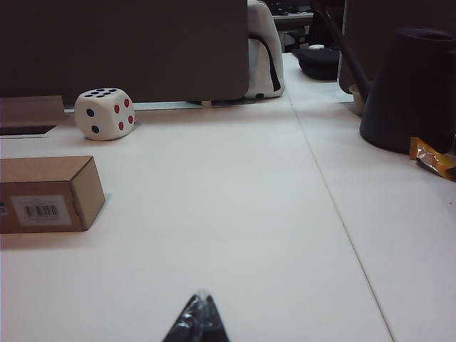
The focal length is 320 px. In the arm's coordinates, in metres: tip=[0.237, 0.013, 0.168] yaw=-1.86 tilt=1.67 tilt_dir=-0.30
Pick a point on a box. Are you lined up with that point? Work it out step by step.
Box: pixel (51, 194)
Spot straight below the gripper: below the picture
Error right in the picture: about -0.198 m
Error up in the picture: about 0.234 m
Picture right, in the arm's axes = (cos(yaw), sin(yaw)) = (cos(-1.86), sin(-1.86)) = (-0.285, -0.958)
Picture up, in the arm's axes = (-sin(yaw), cos(yaw)) = (0.958, -0.285)
Move = error right * picture right + error up * picture up = -0.198 * (-0.285, -0.958) + 0.234 * (0.958, -0.285) = (0.281, 0.123) m
Target = tip + move = (0.237, 0.013) + (0.281, 0.123) = (0.518, 0.136) m
Length of the move = sqrt(0.281^2 + 0.123^2) = 0.307 m
Lined up (within 0.02 m)? 0.307 >= 0.02, so no
